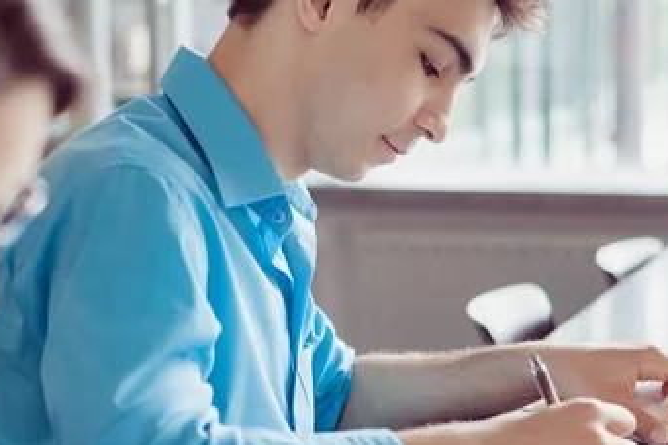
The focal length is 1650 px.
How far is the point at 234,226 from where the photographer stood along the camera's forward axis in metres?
1.46

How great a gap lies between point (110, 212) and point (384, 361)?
568 mm

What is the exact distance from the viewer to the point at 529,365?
1.67m

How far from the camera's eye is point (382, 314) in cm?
382

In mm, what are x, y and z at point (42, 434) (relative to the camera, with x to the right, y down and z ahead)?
(-249, 180, 1400)

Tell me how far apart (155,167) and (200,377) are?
0.20m

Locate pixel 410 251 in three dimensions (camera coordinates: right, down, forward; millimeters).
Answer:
(175, 68, 3808)

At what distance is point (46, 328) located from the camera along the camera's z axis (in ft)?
4.51

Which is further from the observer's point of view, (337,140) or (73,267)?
(337,140)

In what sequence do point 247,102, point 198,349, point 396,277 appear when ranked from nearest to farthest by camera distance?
point 198,349 < point 247,102 < point 396,277

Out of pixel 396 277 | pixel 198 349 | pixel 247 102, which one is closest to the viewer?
pixel 198 349

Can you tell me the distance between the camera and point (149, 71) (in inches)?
142

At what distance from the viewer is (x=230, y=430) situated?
123 centimetres

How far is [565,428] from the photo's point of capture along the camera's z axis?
50.6 inches

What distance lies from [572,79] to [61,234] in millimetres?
2814

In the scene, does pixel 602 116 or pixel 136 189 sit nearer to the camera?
pixel 136 189

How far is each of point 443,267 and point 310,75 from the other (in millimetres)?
2246

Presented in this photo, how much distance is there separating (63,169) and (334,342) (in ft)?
1.60

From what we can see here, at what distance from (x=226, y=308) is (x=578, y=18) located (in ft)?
8.88

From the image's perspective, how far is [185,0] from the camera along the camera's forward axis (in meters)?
3.70

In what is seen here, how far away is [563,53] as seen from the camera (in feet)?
13.1

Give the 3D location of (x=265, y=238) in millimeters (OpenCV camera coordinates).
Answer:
(-63, 14, 1509)

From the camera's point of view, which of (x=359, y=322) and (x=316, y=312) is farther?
(x=359, y=322)
